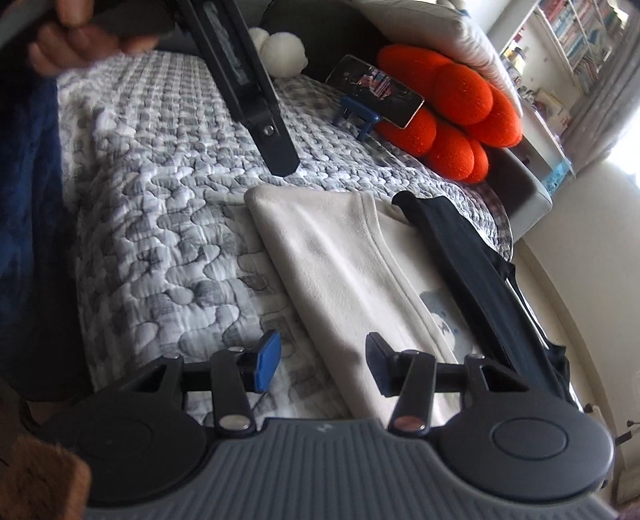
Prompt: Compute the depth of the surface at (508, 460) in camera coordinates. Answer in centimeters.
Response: 3.9 cm

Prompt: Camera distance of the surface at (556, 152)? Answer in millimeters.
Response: 1207 mm

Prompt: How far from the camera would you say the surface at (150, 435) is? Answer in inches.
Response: 1.8 in

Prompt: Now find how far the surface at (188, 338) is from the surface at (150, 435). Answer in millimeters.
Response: 108 mm

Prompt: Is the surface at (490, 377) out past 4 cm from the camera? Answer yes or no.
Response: yes

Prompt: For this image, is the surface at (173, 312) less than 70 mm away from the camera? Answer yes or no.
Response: no

